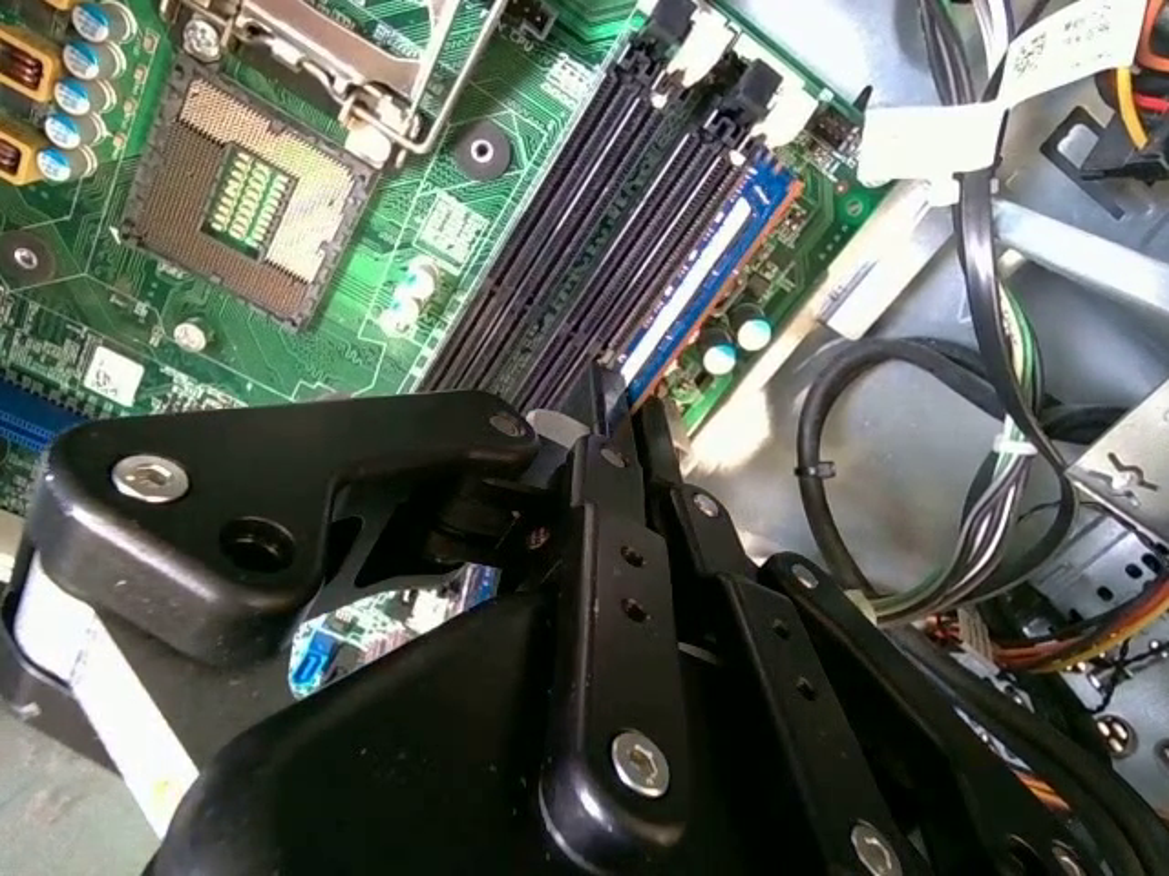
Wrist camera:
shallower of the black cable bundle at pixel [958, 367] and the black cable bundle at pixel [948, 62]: black cable bundle at pixel [948, 62]
